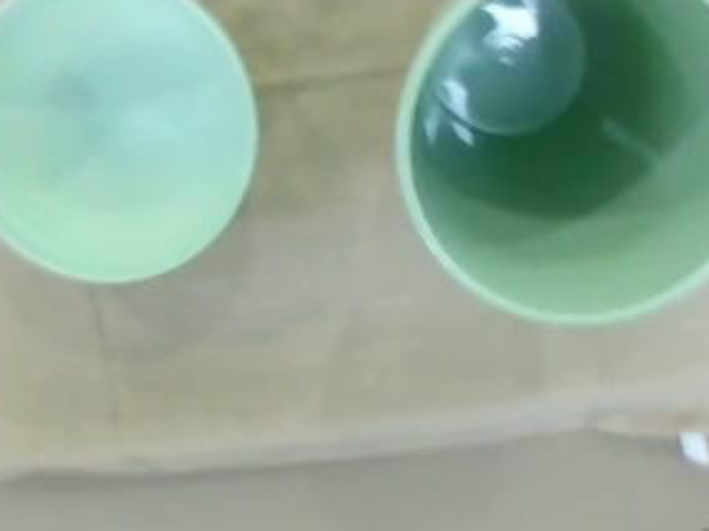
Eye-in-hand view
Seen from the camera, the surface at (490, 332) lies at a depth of 372 mm.
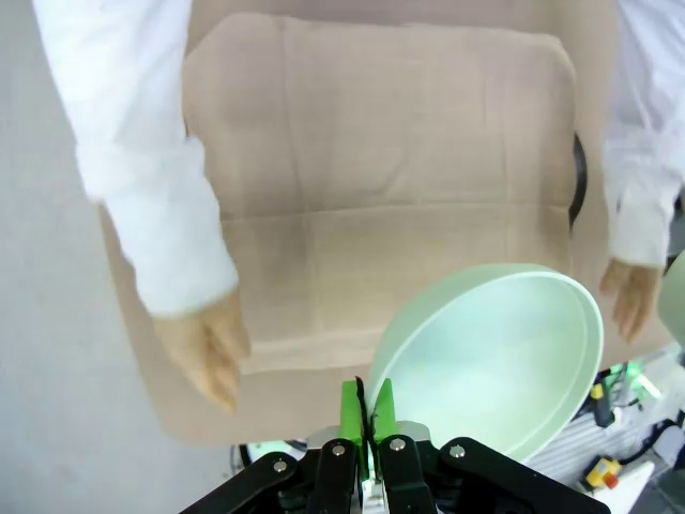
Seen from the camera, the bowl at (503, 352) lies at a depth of 172 mm.
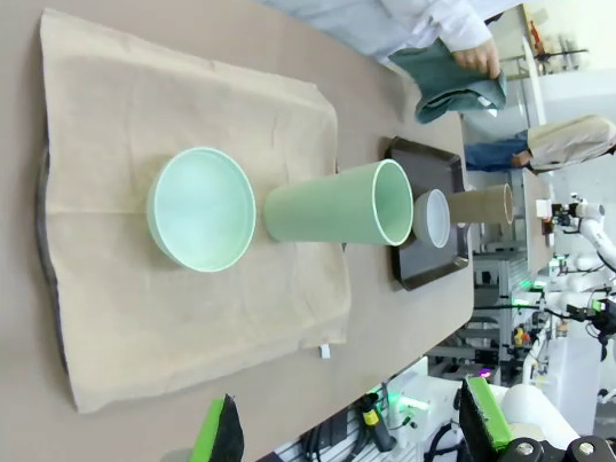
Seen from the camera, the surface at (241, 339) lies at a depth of 437 mm.
